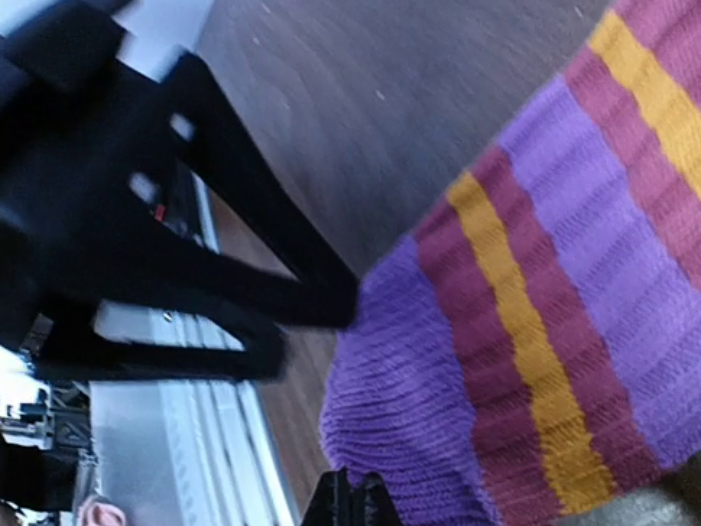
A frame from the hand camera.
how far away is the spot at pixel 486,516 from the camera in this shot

about 9.2 cm

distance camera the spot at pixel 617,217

about 8.5 cm

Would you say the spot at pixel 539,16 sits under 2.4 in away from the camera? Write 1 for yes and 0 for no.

0

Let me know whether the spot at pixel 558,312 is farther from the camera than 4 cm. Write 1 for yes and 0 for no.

1

